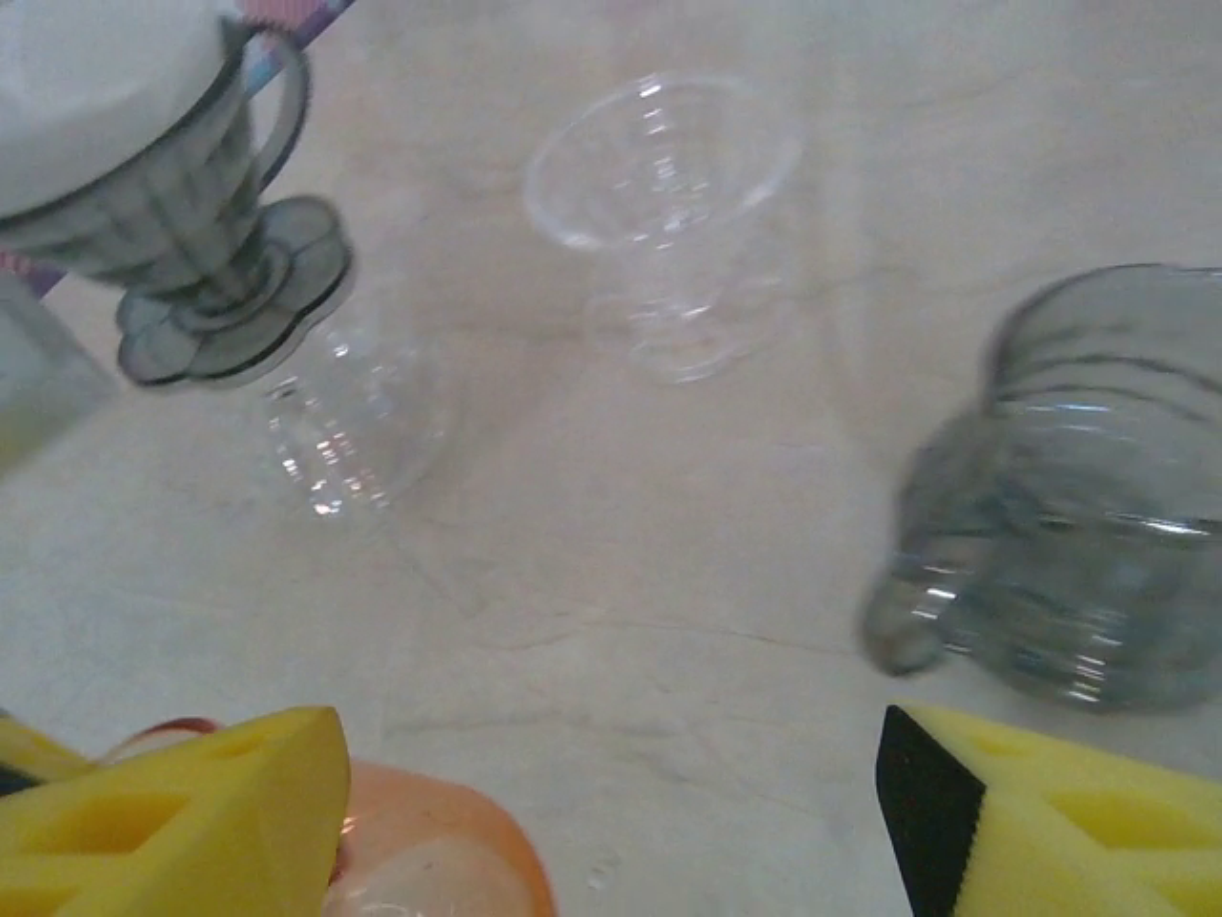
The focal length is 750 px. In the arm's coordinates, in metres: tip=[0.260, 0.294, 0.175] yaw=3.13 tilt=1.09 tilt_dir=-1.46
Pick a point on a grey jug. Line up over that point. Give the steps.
Grey jug: pixel (1072, 516)
Going straight down, the gripper lands at: (738, 889)
Error right in the image ≈ 0.089 m
Error up in the image ≈ 0.062 m
Image right, in the arm's axes = (cos(yaw), sin(yaw)) = (cos(3.13), sin(3.13)) = (-1.000, 0.012)
Image up, in the arm's axes = (-sin(yaw), cos(yaw)) = (-0.012, -1.000)
Move = error right · image right + error up · image up = 0.089 · (-1.000, 0.012) + 0.062 · (-0.012, -1.000) = (-0.090, -0.061) m
New position = tip + move = (0.260, 0.294) + (-0.090, -0.061) = (0.170, 0.233) m
Length of the move = √((-0.090)² + (-0.061)²) = 0.109 m
Already lined up (within 0.02 m)? 0.109 ≥ 0.02, so no
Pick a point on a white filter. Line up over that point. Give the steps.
White filter: pixel (79, 86)
Going straight down, the gripper lands at: (738, 889)
Error right in the image ≈ -0.131 m
Error up in the image ≈ 0.161 m
Image right, in the arm's axes = (cos(yaw), sin(yaw)) = (cos(3.13), sin(3.13)) = (-1.000, 0.012)
Image up, in the arm's axes = (-sin(yaw), cos(yaw)) = (-0.012, -1.000)
Move = error right · image right + error up · image up = -0.131 · (-1.000, 0.012) + 0.161 · (-0.012, -1.000) = (0.129, -0.163) m
New position = tip + move = (0.260, 0.294) + (0.129, -0.163) = (0.389, 0.131) m
Length of the move = √(0.129² + (-0.163)²) = 0.208 m
Already lined up (within 0.02 m)? 0.208 ≥ 0.02, so no
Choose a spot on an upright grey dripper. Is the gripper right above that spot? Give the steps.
Upright grey dripper: pixel (210, 251)
Going straight down, the gripper lands at: (738, 889)
Error right in the image ≈ -0.133 m
Error up in the image ≈ 0.163 m
Image right, in the arm's axes = (cos(yaw), sin(yaw)) = (cos(3.13), sin(3.13)) = (-1.000, 0.012)
Image up, in the arm's axes = (-sin(yaw), cos(yaw)) = (-0.012, -1.000)
Move = error right · image right + error up · image up = -0.133 · (-1.000, 0.012) + 0.163 · (-0.012, -1.000) = (0.131, -0.165) m
New position = tip + move = (0.260, 0.294) + (0.131, -0.165) = (0.391, 0.129) m
Length of the move = √(0.131² + (-0.165)²) = 0.211 m
Lined up (within 0.02 m)? 0.211 ≥ 0.02, so no
